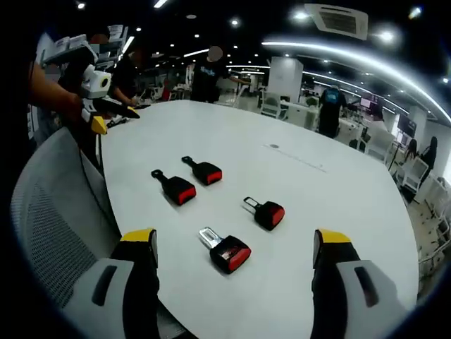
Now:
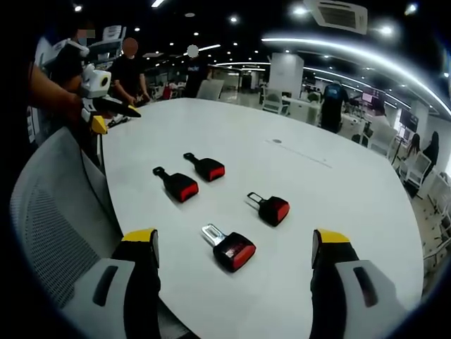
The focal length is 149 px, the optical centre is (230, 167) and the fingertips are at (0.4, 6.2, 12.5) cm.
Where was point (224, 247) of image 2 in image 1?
[220, 250]
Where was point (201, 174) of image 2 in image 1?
[198, 177]
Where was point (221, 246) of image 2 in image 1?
[217, 248]
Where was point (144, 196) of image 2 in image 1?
[142, 198]
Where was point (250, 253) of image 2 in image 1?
[245, 256]
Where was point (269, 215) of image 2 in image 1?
[265, 219]
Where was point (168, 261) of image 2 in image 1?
[166, 263]
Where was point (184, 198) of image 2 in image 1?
[182, 201]
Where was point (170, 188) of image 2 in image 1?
[168, 191]
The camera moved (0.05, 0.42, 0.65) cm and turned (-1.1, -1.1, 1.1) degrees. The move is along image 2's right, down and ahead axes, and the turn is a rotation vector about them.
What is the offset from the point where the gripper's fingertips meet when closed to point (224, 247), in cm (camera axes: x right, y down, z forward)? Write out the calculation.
Match in image 1: (220, 250)
Lens distortion: too large to triangulate
Depth by eye ≈ 18.9 cm
Right of the camera ≈ -0.8 cm
Down from the camera ≈ 11.4 cm
Offset = (right, down, depth) − fingertips = (-0.8, 11.4, 18.9) − (0.4, 6.2, 12.5) = (-1.2, 5.2, 6.4) cm
Would the fingertips close on that exact spot? no
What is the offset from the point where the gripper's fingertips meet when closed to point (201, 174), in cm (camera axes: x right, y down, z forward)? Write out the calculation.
Match in image 1: (198, 177)
Lens distortion: small
Corrected for the turn = (198, 177) rotated by (1.1, 1.1, -1.1) degrees = (201, 175)
Shift in y = 175 − 174 = 1 px, too small to triangulate
Depth by eye ≈ 37.4 cm
Right of the camera = (x − centre x) × depth / focal length = (201 − 230) × 37.4 / 149 = -7.3 cm
Down from the camera = (y − centre y) × depth / focal length = (174 − 167) × 37.4 / 149 = 1.8 cm
Offset = (right, down, depth) − fingertips = (-7.3, 1.8, 37.4) − (0.4, 6.2, 12.5) = (-7.7, -4.4, 24.9) cm
Would the fingertips close on that exact spot? no
